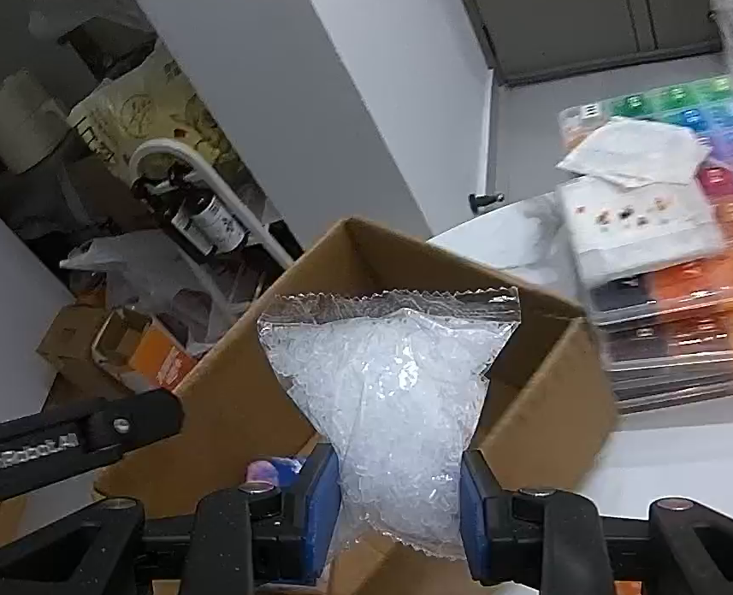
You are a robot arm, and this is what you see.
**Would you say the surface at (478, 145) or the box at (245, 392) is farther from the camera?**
Depth comparison of the surface at (478, 145) and the box at (245, 392): the farther is the surface at (478, 145).

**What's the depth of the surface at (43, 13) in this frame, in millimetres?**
In this image, the depth of the surface at (43, 13) is roughly 1064mm.

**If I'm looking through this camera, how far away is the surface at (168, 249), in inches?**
The estimated depth of the surface at (168, 249) from the camera is 56.5in.

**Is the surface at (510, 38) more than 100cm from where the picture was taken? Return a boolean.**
True

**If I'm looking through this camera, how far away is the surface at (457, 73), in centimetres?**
From the viewpoint of this photo, the surface at (457, 73) is 146.1cm away.

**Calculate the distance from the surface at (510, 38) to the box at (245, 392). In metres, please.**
As the crow flies, the surface at (510, 38) to the box at (245, 392) is 1.706m.

